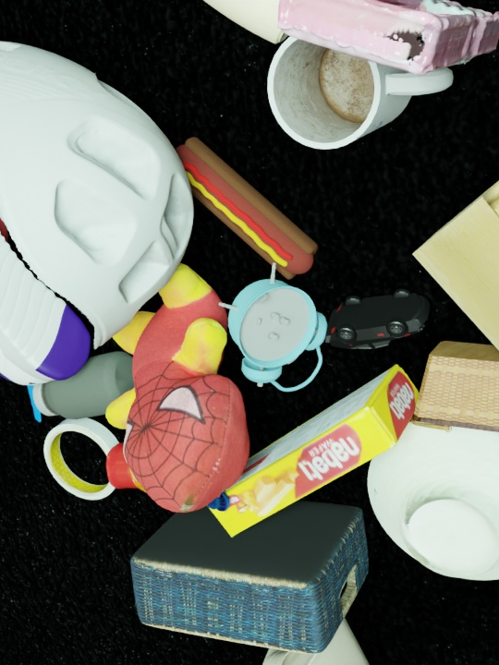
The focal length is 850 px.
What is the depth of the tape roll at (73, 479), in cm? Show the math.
Opposite edges: (84, 418), (85, 500)
Actual size ≈ 8.9 cm
Size in the image = √((85 − 84)² + (500 − 418)²) = 82 px
Distance from the camera = focal length × actual size ÷ size in the image = 850 × 8.9 ÷ 82 = 92.3 cm
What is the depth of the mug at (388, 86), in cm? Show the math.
Opposite edges: (276, 52), (449, 87)
Actual size ≈ 12.9 cm
Size in the image = √((449 − 276)² + (87 − 52)²) = 177 px
Distance from the camera = focal length × actual size ÷ size in the image = 850 × 12.9 ÷ 177 = 61.9 cm
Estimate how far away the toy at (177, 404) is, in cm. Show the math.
Opposite edges: (180, 265), (186, 512)
Actual size ≈ 21.5 cm
Size in the image = √((186 − 180)² + (512 − 265)²) = 247 px
Distance from the camera = focal length × actual size ÷ size in the image = 850 × 21.5 ÷ 247 = 74.0 cm
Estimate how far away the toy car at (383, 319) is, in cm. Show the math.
Opposite edges: (328, 327), (429, 313)
Actual size ≈ 8.7 cm
Size in the image = √((429 − 328)² + (327 − 313)²) = 102 px
Distance from the camera = focal length × actual size ÷ size in the image = 850 × 8.7 ÷ 102 = 72.5 cm
